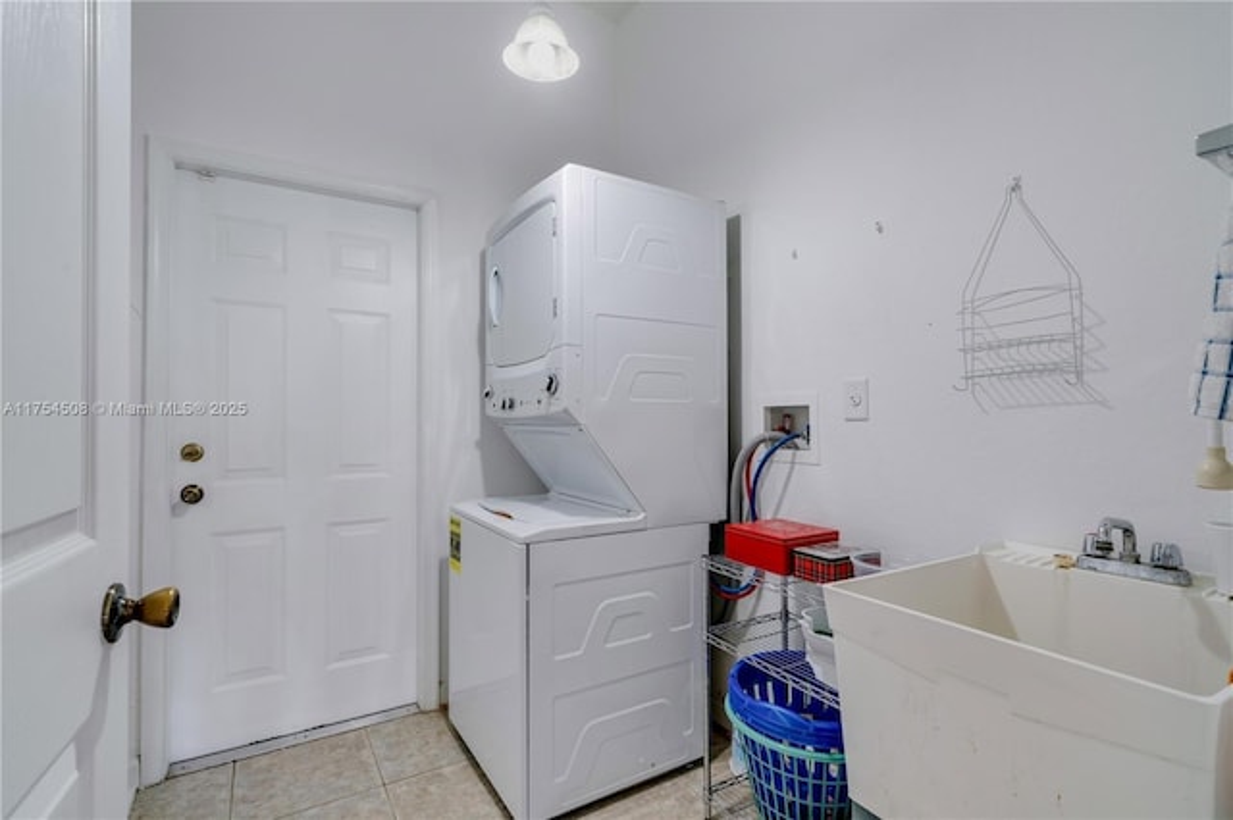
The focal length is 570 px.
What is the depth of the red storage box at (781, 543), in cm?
167.8
